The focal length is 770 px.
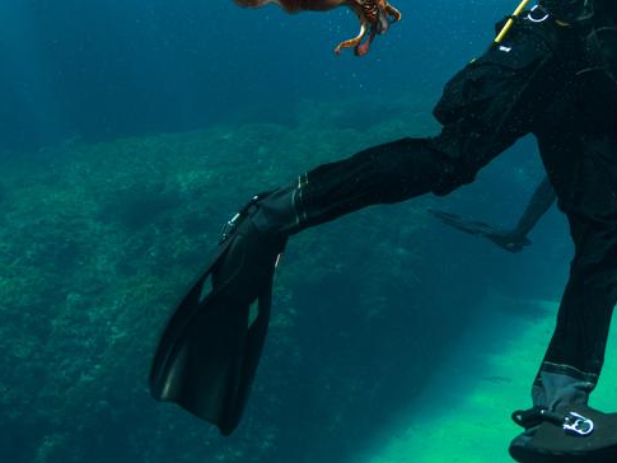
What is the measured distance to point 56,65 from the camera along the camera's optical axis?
113 feet

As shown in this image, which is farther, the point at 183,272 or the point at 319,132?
the point at 319,132

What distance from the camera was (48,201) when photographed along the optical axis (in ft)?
55.6

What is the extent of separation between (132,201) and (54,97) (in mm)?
19038

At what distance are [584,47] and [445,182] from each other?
954 millimetres

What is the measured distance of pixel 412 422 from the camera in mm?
12782

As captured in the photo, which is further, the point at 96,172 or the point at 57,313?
the point at 96,172

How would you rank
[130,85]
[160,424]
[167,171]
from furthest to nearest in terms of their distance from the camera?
[130,85]
[167,171]
[160,424]

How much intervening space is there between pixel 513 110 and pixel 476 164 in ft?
0.98

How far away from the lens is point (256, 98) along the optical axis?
3046 cm

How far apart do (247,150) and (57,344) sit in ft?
20.8

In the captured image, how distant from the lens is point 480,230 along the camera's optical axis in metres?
6.33

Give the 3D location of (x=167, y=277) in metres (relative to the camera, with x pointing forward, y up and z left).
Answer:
(13.08, -0.71, 2.17)

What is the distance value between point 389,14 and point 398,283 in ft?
34.2

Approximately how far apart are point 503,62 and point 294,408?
9.33m

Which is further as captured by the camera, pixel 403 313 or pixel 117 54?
pixel 117 54

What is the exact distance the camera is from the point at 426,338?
13849 mm

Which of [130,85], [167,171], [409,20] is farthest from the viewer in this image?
[409,20]

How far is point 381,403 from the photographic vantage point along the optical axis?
42.3 feet

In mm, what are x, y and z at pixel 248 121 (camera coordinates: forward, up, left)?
(23517, 3336, 1687)

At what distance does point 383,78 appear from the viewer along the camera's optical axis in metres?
34.1

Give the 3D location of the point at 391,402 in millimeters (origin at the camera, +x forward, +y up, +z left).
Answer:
(13038, -2840, -1433)

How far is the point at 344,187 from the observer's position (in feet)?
10.9
